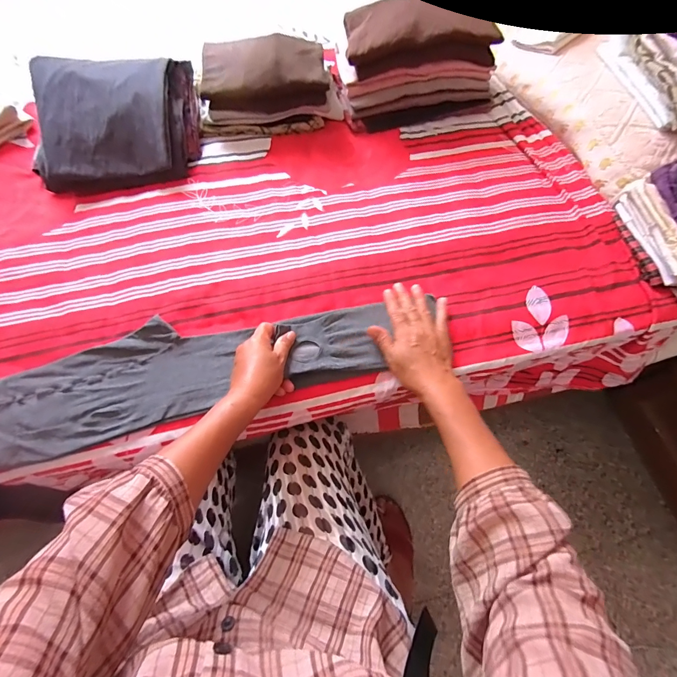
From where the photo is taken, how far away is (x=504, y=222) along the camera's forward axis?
603 millimetres

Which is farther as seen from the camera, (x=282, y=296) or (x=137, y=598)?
(x=282, y=296)

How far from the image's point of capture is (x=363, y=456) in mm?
910

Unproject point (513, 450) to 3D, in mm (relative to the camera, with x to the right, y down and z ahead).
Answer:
(445, 286, 914)

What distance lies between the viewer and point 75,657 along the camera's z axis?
0.233 m

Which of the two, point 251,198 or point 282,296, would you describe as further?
point 251,198

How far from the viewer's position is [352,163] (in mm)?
681

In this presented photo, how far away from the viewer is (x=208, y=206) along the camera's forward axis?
2.046ft

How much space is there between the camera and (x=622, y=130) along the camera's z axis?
0.618 metres

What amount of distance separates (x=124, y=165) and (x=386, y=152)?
0.478m

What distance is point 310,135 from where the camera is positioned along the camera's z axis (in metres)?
0.724

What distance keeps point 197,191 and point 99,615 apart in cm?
60.8

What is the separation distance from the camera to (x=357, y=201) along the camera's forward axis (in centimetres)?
64.1

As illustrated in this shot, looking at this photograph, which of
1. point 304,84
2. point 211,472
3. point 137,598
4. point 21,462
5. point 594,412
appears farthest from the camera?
point 594,412

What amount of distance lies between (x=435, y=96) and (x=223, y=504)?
0.820 meters

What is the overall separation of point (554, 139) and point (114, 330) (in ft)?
2.808

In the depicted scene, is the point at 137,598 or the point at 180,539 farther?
the point at 180,539

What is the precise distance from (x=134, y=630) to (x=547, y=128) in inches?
37.74

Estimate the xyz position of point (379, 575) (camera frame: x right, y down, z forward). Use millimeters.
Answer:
(50, 290, 440)

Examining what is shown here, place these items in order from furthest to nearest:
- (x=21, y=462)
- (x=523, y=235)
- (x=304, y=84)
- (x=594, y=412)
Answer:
(x=594, y=412), (x=304, y=84), (x=523, y=235), (x=21, y=462)

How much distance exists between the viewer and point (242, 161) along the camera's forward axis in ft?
2.227

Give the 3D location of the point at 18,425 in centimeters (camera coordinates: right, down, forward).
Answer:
(-41.7, 11.3, 46.9)

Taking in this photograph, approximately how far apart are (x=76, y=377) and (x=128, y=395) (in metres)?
0.076
